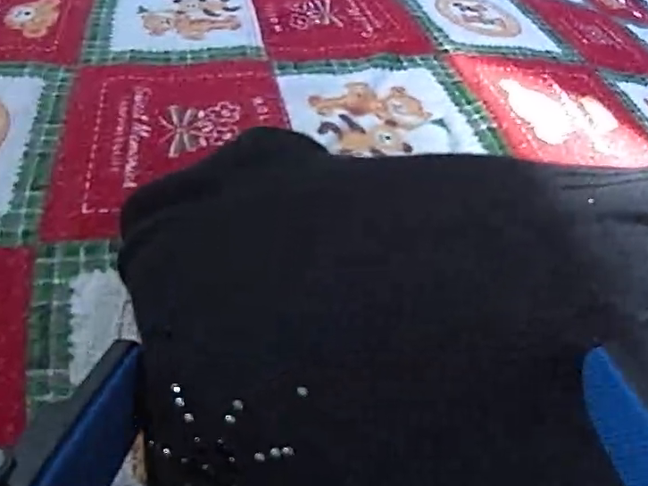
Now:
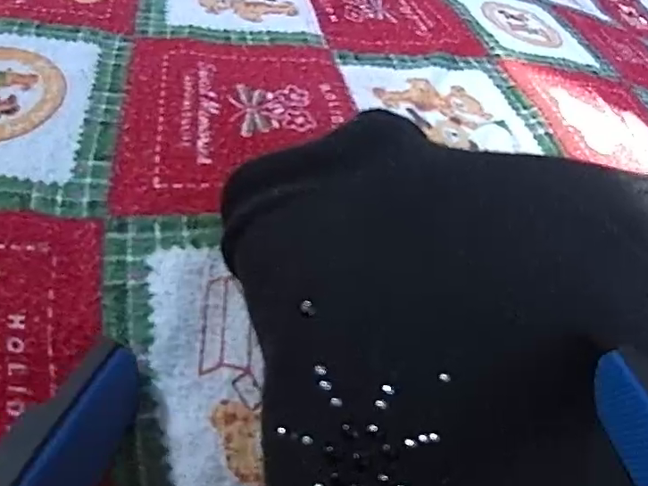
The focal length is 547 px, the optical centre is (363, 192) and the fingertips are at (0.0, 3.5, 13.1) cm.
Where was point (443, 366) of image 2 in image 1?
[306, 380]
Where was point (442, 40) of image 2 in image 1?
[387, 40]
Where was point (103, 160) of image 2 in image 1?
[38, 189]
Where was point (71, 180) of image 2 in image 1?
[9, 211]
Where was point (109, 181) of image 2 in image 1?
[42, 210]
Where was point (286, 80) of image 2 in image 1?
[219, 97]
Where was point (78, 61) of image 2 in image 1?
[22, 96]
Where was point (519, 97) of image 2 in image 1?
[464, 92]
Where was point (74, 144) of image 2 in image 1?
[13, 177]
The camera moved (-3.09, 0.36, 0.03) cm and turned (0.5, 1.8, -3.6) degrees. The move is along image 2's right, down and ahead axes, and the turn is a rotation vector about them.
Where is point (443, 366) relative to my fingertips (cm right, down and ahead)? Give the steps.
Same point in image 1: (306, 380)
Lens distortion: small
Without the rotation = (306, 380) rotated by (-0.5, -1.8, 3.6) degrees = (276, 382)
Shift in x = 276 - 443 = -167 px
Pixels from centre = 276 - 363 = -87 px
Depth = (focal length * move right - pixels from centre * move ahead) / shift = (547 * (-3.09) - (-87) * 0.03) / (-167) = (-1690.23 - (-2.61)) / (-167) = -1687.62 / (-167) = 10.1 cm
Right of the camera ~ 1.5 cm
Down from the camera ~ 3.4 cm
From the fingertips = (right, down, depth) - fingertips = (1.5, 3.4, 10.1) - (0.0, 3.5, 13.1) = (1.5, -0.1, -3.0) cm
Would closing now pinch that exact spot? maybe
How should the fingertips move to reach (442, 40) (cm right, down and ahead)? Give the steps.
Same point in image 1: (387, 40)
Lens distortion: small
Without the rotation = (387, 40) rotated by (-0.5, -1.8, 3.6) degrees = (379, 47)
Shift in x = 379 - 442 = -63 px
Pixels from centre = 379 - 363 = 16 px
Depth = (focal length * move right - pixels from centre * move ahead) / shift = (547 * (-3.09) - 16 * 0.03) / (-63) = (-1690.23 - 0.48) / (-63) = -1690.71 / (-63) = 26.8 cm
Right of the camera ~ 4.0 cm
Down from the camera ~ -7.7 cm
From the fingertips = (right, down, depth) - fingertips = (4.0, -7.7, 26.8) - (0.0, 3.5, 13.1) = (4.0, -11.2, 13.7) cm
Would closing now pinch that exact spot? no
